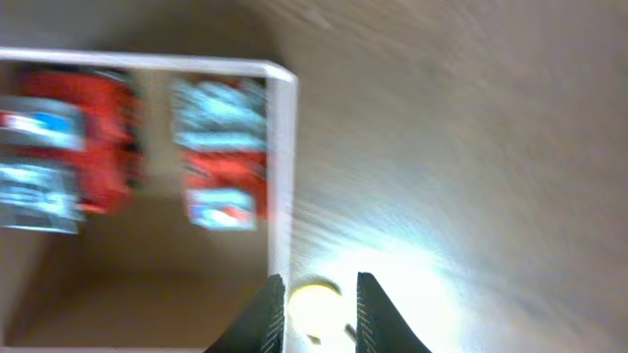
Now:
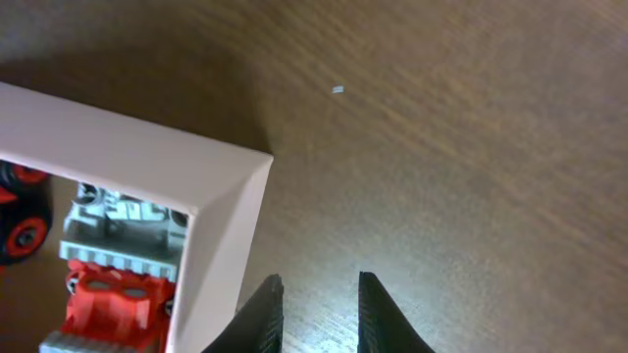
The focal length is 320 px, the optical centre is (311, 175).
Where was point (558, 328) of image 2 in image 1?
[499, 166]
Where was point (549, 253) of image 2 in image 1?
[485, 113]
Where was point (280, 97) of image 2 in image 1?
[281, 32]
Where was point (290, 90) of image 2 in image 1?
[288, 26]
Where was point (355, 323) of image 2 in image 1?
[361, 188]
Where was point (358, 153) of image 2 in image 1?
[342, 64]
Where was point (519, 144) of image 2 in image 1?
[452, 37]
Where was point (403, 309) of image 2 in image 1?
[392, 172]
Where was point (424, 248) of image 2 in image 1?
[399, 125]
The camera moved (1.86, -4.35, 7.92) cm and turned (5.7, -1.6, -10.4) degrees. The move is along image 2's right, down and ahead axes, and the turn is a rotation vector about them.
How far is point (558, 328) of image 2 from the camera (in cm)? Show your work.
In image 1: (499, 166)
Lens distortion: small
With the camera's turn undone = (499, 166) rotated by (-5.7, 1.6, 10.4) degrees = (508, 234)
Shift in y = 234 - 328 = -94 px
Pixels from centre = 234 - 175 = 59 px
Depth = (focal length · move down - pixels from centre · move ahead) / shift = (320 · (-4.35) - 59 · 7.92) / (-94) = (-1392 - 467.28) / (-94) = -1859.28 / (-94) = 19.8 cm
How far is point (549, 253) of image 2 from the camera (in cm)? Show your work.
In image 1: (485, 113)
Lens distortion: small
With the camera's turn undone = (485, 113) rotated by (-5.7, 1.6, 10.4) degrees = (501, 178)
Shift in y = 178 - 253 = -75 px
Pixels from centre = 178 - 175 = 3 px
Depth = (focal length · move down - pixels from centre · move ahead) / shift = (320 · (-4.35) - 3 · 7.92) / (-75) = (-1392 - 23.76) / (-75) = -1415.76 / (-75) = 18.9 cm
